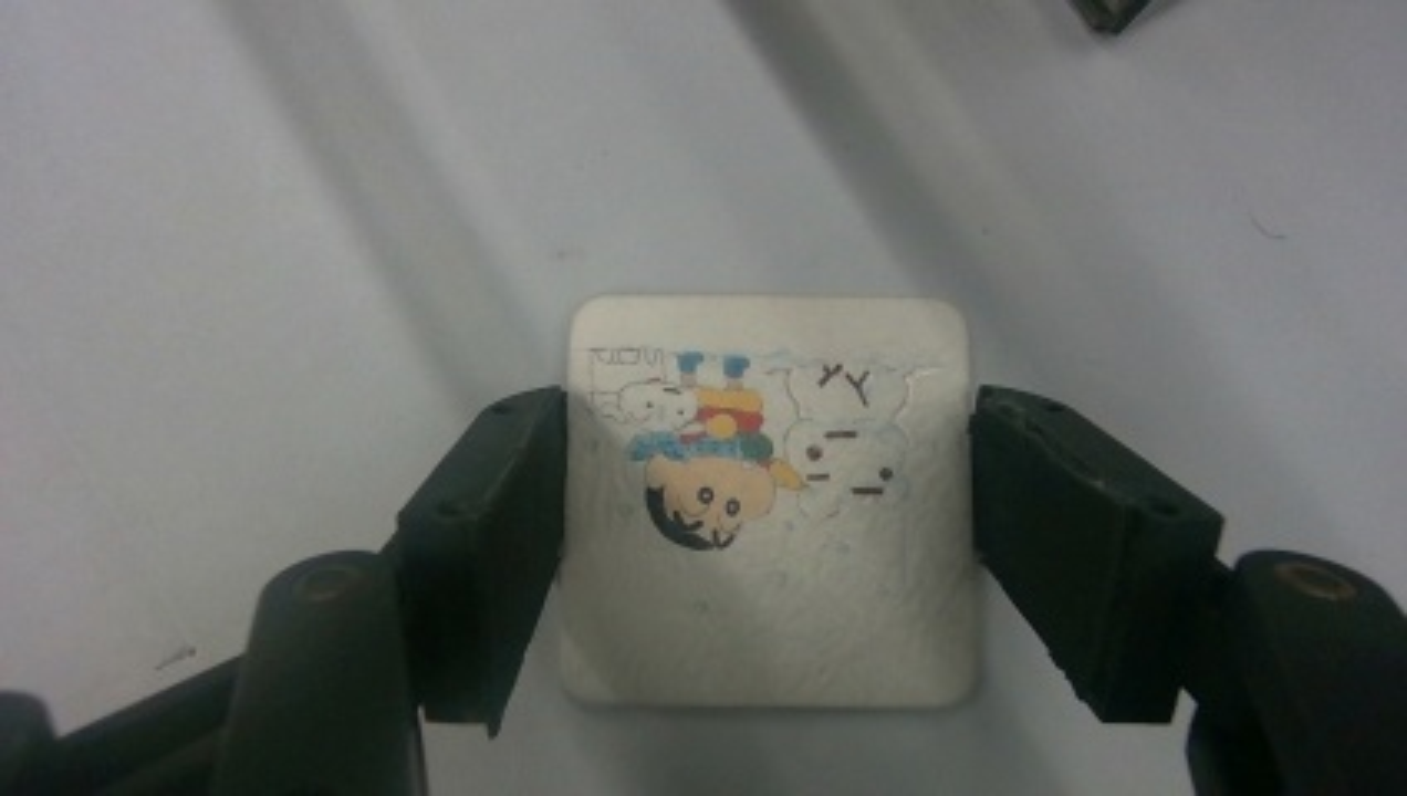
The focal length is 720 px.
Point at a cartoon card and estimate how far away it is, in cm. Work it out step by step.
Pixel: (768, 568)
Edges: (768, 300), (768, 704)
Size in pixels = 704 - 300 = 404 px
True size ≈ 4.9 cm
Depth = focal length × true size / size in pixels = 720 × 4.9 / 404 = 8.7 cm
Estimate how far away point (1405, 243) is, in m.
0.109
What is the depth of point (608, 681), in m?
0.087
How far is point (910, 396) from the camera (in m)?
0.089
